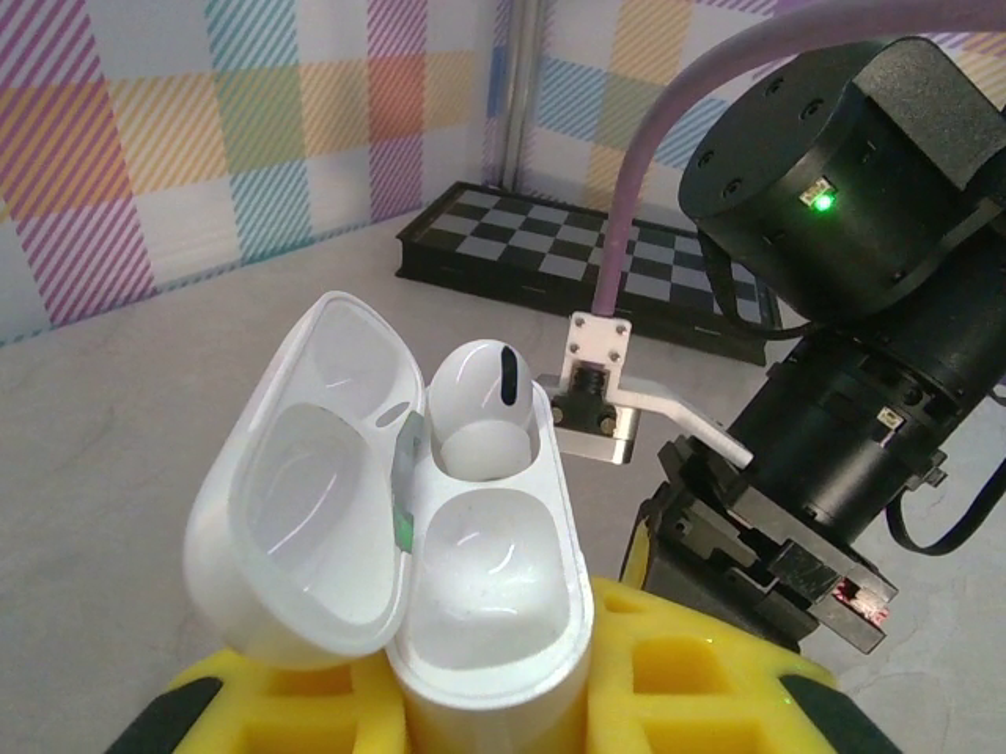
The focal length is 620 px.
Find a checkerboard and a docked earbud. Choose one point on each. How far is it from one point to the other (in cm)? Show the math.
Checkerboard: pixel (532, 250), depth ≈ 59.5 cm
Docked earbud: pixel (480, 404), depth ≈ 8.3 cm
Difference in the image plane ≈ 13.3 cm
Depth difference = 59.5 − 8.3 = 51.2 cm
Straight-line distance = √(difference in the image plane² + depth difference²) = √(13.3² + 51.2²) = 52.9 cm
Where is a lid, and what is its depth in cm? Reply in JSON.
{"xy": [299, 541], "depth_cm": 5.6}
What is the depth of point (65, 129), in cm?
44.8
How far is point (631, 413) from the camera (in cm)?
21.3
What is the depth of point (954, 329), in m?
0.187
